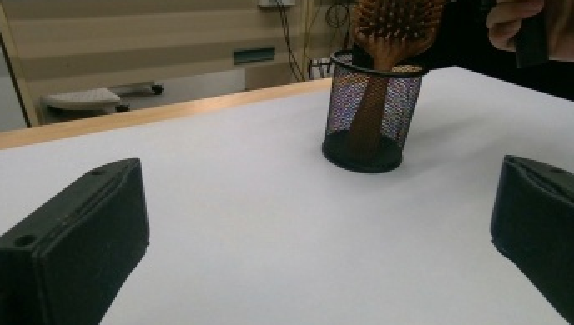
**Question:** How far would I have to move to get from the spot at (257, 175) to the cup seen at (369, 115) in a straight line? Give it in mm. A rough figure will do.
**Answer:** 114 mm

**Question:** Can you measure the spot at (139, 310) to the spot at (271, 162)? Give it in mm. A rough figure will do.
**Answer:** 183 mm

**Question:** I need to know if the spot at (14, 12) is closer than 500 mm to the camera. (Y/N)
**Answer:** N

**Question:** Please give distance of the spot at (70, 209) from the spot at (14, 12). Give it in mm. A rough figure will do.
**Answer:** 1356 mm

